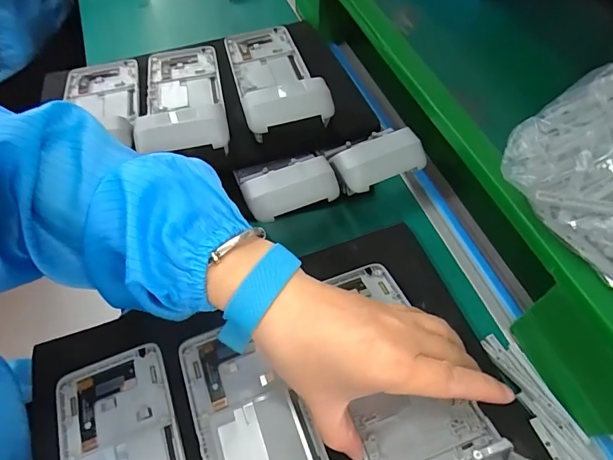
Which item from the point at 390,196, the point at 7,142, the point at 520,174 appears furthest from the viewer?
the point at 390,196

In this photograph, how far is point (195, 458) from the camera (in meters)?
0.28

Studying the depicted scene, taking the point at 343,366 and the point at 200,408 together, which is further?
the point at 200,408

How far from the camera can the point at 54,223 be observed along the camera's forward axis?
0.23m

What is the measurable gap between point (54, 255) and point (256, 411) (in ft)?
0.57

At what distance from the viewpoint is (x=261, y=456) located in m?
0.29

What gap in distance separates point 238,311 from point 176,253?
0.161ft

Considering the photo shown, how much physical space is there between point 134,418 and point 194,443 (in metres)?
0.05

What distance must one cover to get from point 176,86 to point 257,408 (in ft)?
1.17

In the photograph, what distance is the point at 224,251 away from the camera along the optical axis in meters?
0.23

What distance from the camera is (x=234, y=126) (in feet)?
1.42

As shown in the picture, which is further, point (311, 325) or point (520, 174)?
point (520, 174)

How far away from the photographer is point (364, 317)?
0.765 ft

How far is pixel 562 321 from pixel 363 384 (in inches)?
5.91

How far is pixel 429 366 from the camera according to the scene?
0.23 meters

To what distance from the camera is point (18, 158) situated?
21.4 cm

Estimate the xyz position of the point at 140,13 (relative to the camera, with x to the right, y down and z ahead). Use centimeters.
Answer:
(-27.2, -35.4, 67.5)

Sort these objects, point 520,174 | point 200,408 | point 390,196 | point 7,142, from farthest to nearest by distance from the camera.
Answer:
point 390,196
point 200,408
point 520,174
point 7,142

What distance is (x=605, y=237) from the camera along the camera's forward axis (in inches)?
9.57

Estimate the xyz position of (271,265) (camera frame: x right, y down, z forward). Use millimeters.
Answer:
(-21, 21, 242)

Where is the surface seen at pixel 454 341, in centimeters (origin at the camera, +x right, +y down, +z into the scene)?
(9.2, 6.9, 26.1)

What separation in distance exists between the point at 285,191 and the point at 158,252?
149 millimetres

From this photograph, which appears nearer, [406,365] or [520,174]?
[406,365]
